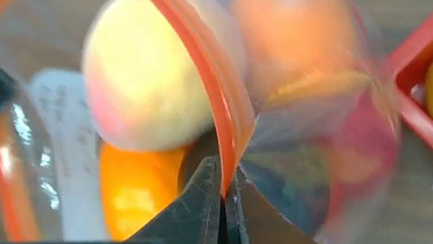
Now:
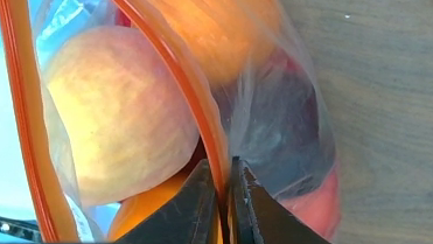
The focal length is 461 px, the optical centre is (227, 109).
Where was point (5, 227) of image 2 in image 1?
out of view
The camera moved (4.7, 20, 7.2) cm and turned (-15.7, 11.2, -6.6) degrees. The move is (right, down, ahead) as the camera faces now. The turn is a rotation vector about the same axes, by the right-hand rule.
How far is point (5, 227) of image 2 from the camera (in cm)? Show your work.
Same point in image 1: out of view, so can't triangulate
Depth ≈ 40.5 cm
